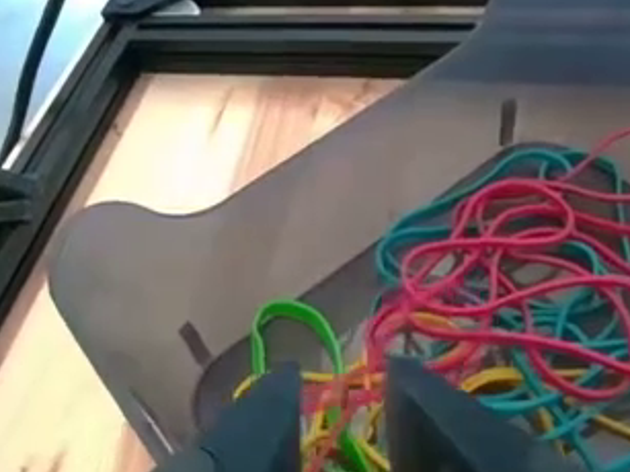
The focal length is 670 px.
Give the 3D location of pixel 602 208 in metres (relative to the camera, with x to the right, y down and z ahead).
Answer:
(0.095, -0.009, 0.224)

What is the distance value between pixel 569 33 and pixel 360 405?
130 millimetres

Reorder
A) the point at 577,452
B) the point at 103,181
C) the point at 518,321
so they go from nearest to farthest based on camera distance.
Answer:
the point at 577,452 → the point at 518,321 → the point at 103,181

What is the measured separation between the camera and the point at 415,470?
8.4 centimetres

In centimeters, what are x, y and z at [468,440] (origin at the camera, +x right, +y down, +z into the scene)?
(1.7, 2.3, 7.5)

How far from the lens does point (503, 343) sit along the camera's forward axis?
7.59 inches

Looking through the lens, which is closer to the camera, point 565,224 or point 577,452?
point 577,452

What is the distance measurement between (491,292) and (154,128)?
0.17 metres

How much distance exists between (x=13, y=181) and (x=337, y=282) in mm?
129

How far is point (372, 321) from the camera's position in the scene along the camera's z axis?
8.32 inches

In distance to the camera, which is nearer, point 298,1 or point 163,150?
point 163,150

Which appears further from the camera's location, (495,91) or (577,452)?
(495,91)

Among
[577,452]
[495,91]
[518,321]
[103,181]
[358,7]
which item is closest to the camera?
[577,452]

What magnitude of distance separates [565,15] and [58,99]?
0.675 ft

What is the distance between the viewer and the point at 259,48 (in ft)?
0.99

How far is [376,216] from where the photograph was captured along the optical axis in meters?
0.23

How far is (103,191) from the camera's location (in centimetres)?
27.4

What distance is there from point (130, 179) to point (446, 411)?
0.719 feet

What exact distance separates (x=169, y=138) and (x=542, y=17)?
157 millimetres

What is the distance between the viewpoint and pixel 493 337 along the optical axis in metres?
0.19

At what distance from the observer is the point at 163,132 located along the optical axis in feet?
0.96

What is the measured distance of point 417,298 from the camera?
209 mm

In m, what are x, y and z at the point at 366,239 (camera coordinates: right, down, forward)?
(0.017, 0.001, 0.233)
